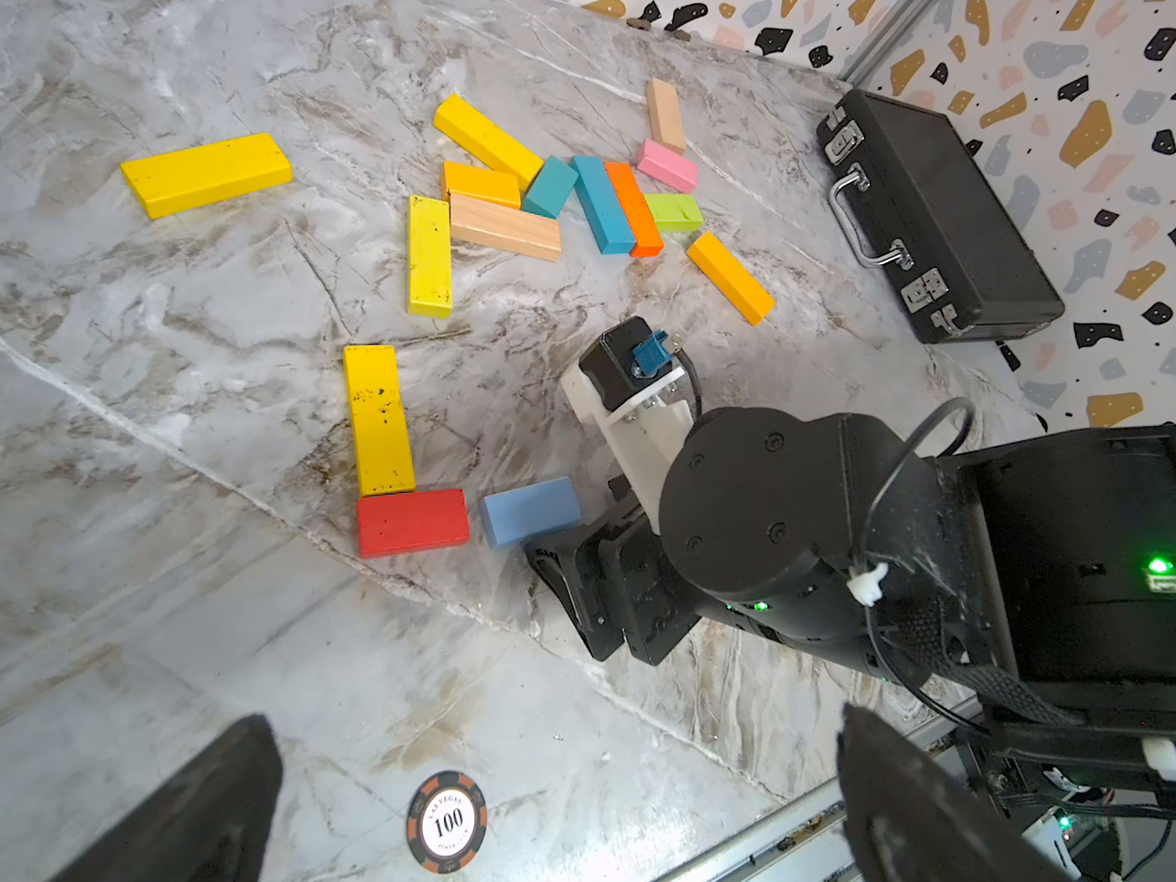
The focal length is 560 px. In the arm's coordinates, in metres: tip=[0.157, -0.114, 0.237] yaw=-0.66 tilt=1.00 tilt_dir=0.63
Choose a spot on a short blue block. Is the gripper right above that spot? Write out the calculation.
Short blue block: at (535, 510)
Going straight down, the gripper lands at: (373, 734)
Error right in the image ≈ 0.079 m
Error up in the image ≈ 0.114 m
Image right, in the arm's axes = (cos(yaw), sin(yaw)) = (cos(-0.66), sin(-0.66)) = (0.790, -0.613)
Image up, in the arm's axes = (-sin(yaw), cos(yaw)) = (0.613, 0.790)
Move = error right · image right + error up · image up = 0.079 · (0.790, -0.613) + 0.114 · (0.613, 0.790) = (0.132, 0.042) m
Target = tip + move = (0.157, -0.114) + (0.132, 0.042) = (0.289, -0.072) m
Length of the move = √(0.132² + 0.042²) = 0.139 m
Lined up (within 0.02 m)? 0.139 ≥ 0.02, so no
